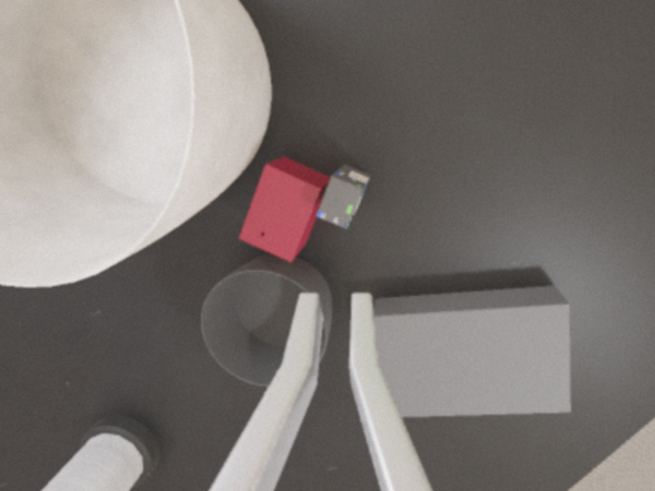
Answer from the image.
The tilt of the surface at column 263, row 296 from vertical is 90°.
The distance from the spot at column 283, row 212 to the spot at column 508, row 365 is 24.6 centimetres.
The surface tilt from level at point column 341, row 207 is 0°.
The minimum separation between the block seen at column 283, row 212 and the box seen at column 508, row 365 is 9.0 centimetres.
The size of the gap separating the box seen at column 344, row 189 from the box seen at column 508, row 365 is 9.4 centimetres.
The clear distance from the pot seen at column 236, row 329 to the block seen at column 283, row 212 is 1.1 centimetres.
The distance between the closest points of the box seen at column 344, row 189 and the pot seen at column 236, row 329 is 6.5 centimetres.
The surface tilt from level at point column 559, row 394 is 0°.
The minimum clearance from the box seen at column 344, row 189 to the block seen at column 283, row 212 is 0.6 centimetres.
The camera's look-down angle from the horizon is 68°.
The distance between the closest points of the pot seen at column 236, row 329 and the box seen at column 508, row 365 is 4.0 centimetres.
